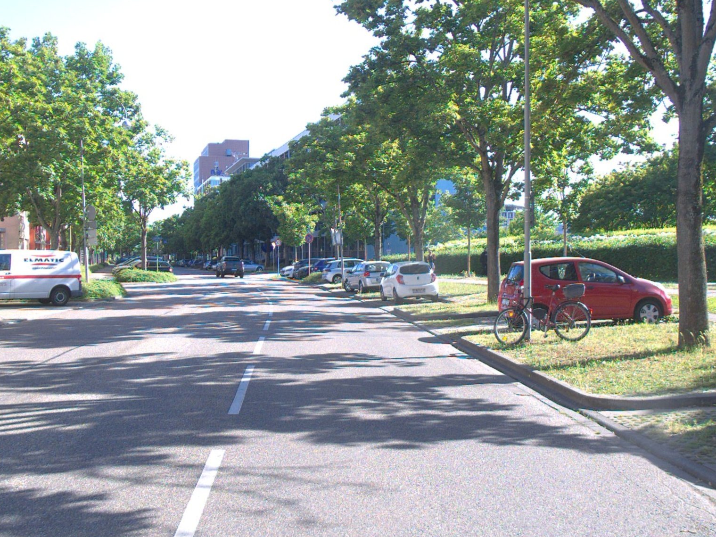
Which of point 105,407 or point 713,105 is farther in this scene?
point 713,105

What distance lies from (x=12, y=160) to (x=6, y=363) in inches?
823

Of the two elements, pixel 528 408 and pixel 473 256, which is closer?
pixel 528 408

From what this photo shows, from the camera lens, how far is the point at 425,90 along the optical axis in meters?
22.7

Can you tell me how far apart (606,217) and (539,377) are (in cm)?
5006

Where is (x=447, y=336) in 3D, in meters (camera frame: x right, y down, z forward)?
(1.86, 1.36, 16.06)

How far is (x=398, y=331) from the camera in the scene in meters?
17.4

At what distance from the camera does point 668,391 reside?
8649 mm

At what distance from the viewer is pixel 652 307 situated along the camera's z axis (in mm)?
16056

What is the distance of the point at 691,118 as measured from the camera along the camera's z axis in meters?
11.6

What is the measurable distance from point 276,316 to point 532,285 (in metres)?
9.54

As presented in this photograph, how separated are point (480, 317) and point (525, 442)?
44.5 feet

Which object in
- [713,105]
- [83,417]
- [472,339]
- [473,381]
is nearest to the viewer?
[83,417]

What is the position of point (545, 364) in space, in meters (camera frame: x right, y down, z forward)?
(2.69, 1.31, 11.08)

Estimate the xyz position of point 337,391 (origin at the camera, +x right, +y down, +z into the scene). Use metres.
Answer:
(-0.25, 1.40, 9.12)

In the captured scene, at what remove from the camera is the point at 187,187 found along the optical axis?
54176 mm

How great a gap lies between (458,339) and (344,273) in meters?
29.6

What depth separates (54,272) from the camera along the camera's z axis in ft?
90.6

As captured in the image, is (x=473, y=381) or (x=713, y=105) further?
(x=713, y=105)

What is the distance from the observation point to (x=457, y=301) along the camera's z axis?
1011 inches

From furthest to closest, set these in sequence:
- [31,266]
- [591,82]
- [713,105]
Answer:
[31,266]
[591,82]
[713,105]

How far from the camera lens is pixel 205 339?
15189mm

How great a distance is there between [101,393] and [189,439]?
113 inches
